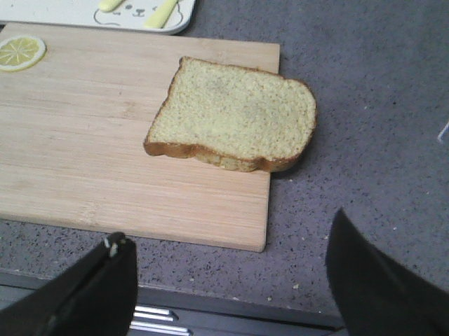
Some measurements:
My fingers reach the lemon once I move twenty-three centimetres left, five centimetres up and thirty centimetres forward.
